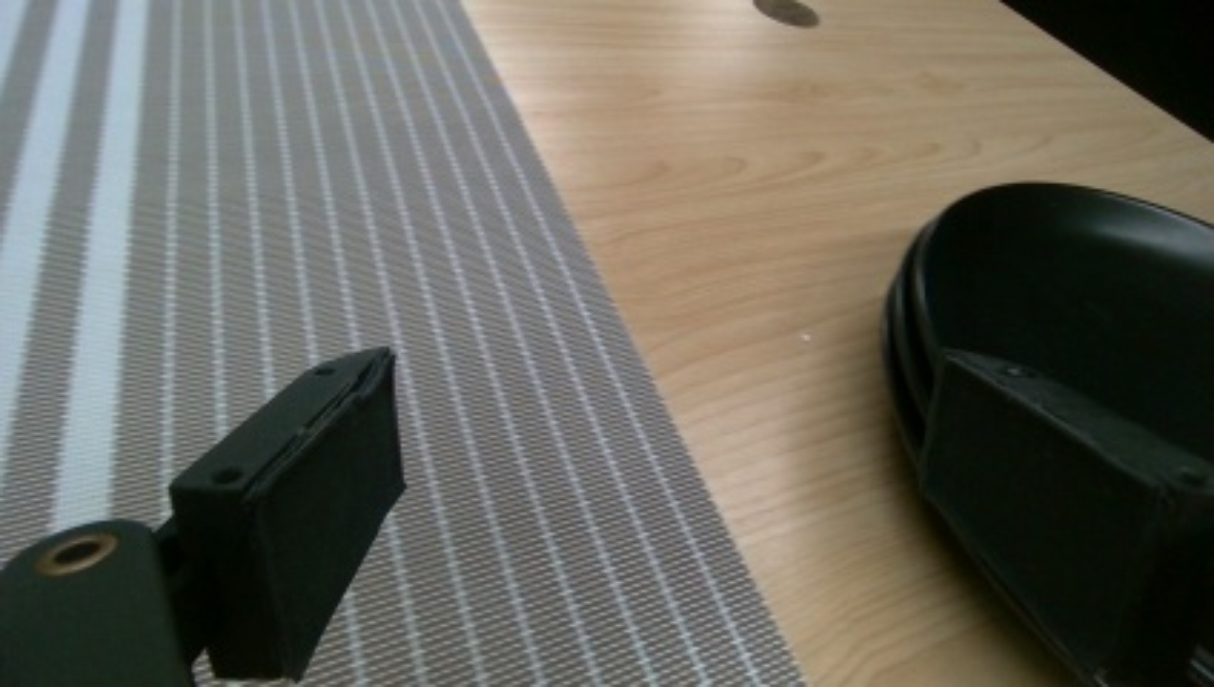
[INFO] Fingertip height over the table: 7.6 cm.
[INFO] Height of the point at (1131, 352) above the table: 2.2 cm.
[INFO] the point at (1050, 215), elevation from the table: 4.1 cm.
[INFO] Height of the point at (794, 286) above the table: 0.0 cm.
